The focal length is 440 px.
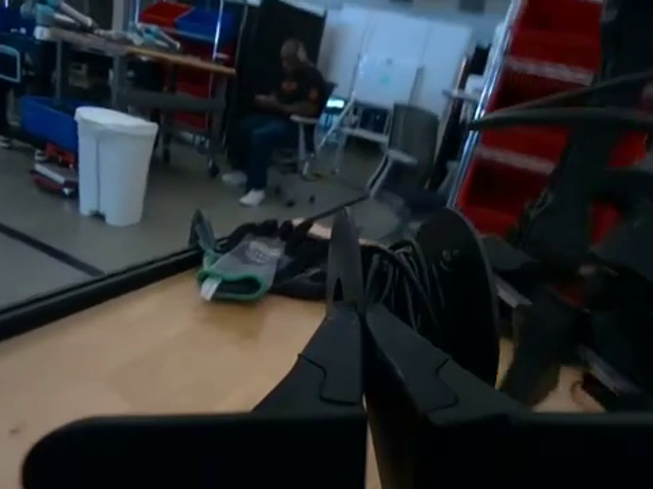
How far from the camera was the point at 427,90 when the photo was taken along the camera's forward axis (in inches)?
174.80

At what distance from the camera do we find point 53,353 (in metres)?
0.34

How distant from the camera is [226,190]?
3.85 metres

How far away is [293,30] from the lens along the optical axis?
4.17 meters

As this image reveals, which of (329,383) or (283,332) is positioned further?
(283,332)

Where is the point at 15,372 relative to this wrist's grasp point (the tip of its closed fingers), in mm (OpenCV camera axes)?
(-231, 72, 199)

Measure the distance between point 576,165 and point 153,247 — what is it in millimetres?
2342

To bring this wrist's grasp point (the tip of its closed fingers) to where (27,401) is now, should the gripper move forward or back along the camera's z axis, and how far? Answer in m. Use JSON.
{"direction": "forward", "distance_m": 0.177}

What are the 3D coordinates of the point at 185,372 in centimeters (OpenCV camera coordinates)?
(-11.2, 10.2, 34.8)

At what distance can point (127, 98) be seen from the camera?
11.045 ft

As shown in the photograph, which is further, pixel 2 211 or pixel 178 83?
pixel 178 83

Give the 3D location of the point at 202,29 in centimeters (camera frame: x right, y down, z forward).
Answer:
(-122.3, -211.7, 431.5)

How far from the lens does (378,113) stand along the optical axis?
4.66 m

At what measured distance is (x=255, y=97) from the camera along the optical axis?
381.5 centimetres

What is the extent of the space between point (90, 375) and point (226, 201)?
331.8 cm

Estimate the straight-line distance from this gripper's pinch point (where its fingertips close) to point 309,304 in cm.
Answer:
40.0

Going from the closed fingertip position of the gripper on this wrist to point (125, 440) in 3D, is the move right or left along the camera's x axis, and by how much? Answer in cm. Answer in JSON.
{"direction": "left", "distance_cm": 2.6}

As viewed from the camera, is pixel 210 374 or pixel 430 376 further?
pixel 210 374

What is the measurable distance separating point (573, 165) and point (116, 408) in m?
0.48

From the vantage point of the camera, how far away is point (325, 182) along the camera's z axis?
4.52m

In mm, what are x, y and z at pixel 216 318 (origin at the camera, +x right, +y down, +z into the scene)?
(-108, 73, 433)

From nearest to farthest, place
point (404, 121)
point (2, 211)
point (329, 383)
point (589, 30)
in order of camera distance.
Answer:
point (329, 383), point (589, 30), point (2, 211), point (404, 121)

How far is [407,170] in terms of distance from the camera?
10.151 feet

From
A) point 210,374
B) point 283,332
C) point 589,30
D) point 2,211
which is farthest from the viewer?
point 2,211

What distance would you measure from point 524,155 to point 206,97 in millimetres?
3054

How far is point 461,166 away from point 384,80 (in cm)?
304.8

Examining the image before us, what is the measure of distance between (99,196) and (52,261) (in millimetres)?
665
